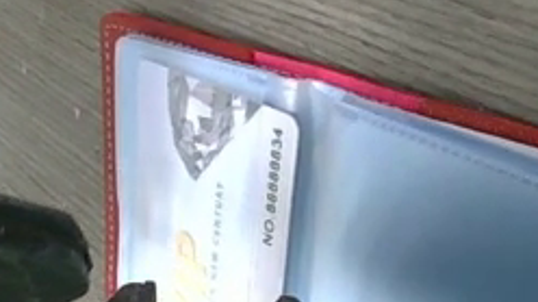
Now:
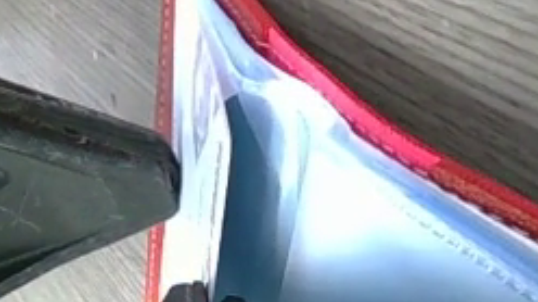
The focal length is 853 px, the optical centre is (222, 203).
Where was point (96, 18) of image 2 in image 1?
[80, 78]
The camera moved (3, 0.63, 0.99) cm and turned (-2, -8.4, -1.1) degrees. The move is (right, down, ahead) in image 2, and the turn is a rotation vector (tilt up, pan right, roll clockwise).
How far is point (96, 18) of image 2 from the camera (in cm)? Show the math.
Match in image 1: (80, 78)
Lens distortion: small
Without the rotation = (80, 78) rotated by (2, 8.4, 1.1) degrees = (209, 48)
Parallax in x = 209 - 96 = 113 px
Pixels from centre = 209 - 222 = -13 px
Depth = (focal length · move right - pixels from centre · move ahead) / parallax = (853 · 3 - (-13) · 0.99) / 113 = (2559 - (-12.87)) / 113 = 2571.87 / 113 = 22.8 cm
